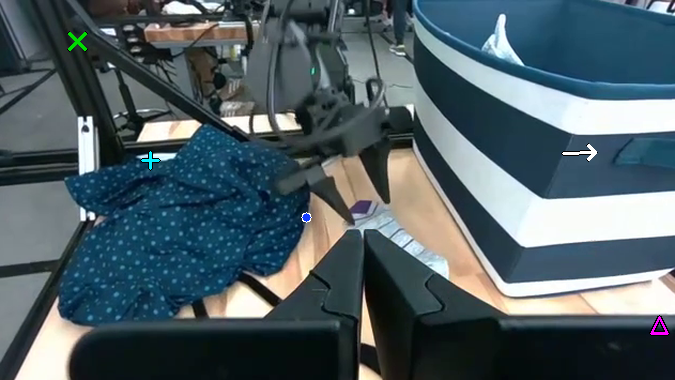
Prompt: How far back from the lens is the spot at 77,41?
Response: 0.450 m from the camera.

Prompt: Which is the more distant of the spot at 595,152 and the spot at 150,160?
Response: That's the spot at 150,160.

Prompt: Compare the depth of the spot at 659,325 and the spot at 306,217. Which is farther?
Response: The more distant is the spot at 306,217.

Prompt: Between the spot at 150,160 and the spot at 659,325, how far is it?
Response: It comes to 0.620 m.

